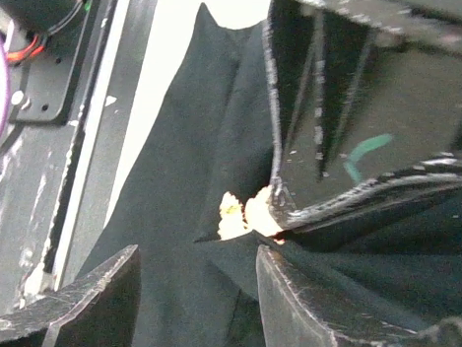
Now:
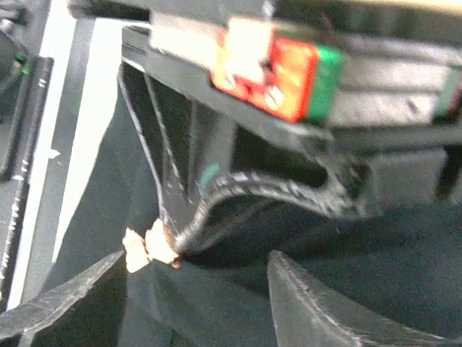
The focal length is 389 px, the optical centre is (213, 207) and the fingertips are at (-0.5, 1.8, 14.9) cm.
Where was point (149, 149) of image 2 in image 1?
[279, 107]
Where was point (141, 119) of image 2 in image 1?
[279, 70]
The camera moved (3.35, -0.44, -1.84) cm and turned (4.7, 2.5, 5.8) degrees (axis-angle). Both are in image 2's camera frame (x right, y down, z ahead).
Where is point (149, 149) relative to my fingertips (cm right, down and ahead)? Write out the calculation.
Same point in image 1: (279, 107)
Lens distortion: small
With the camera's turn undone = (279, 107) rotated by (-4.7, -2.5, -5.8) degrees = (252, 136)
Disparity in x = 252 - 149 = 103 px
Pixels from centre = 252 - 213 = 39 px
Depth = (focal length * move right - pixels from centre * move ahead) / disparity = (389 * 3.35 - 39 * (-1.84)) / 103 = (1303.15 - (-71.76)) / 103 = 1374.91 / 103 = 13.3 cm
Right of the camera = (x - centre x) * depth / focal length = (149 - 213) * 13.3 / 389 = -2.2 cm
Down from the camera = (y - centre y) * depth / focal length = (149 - 207) * 13.3 / 389 = -2.0 cm
Offset = (right, down, depth) - fingertips = (-2.2, -2.0, 13.3) - (-0.5, 1.8, 14.9) = (-1.7, -3.8, -1.6) cm
Between the fingers? no
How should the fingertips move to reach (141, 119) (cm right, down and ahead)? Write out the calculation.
Same point in image 1: (279, 70)
Lens distortion: small
With the camera's turn undone = (279, 70) rotated by (-4.7, -2.5, -5.8) degrees = (248, 101)
Disparity in x = 248 - 141 = 107 px
Pixels from centre = 248 - 213 = 35 px
Depth = (focal length * move right - pixels from centre * move ahead) / disparity = (389 * 3.35 - 35 * (-1.84)) / 107 = (1303.15 - (-64.4)) / 107 = 1367.55 / 107 = 12.8 cm
Right of the camera = (x - centre x) * depth / focal length = (141 - 213) * 12.8 / 389 = -2.4 cm
Down from the camera = (y - centre y) * depth / focal length = (119 - 207) * 12.8 / 389 = -2.9 cm
Offset = (right, down, depth) - fingertips = (-2.4, -2.9, 12.8) - (-0.5, 1.8, 14.9) = (-1.9, -4.7, -2.1) cm
Between the fingers? no
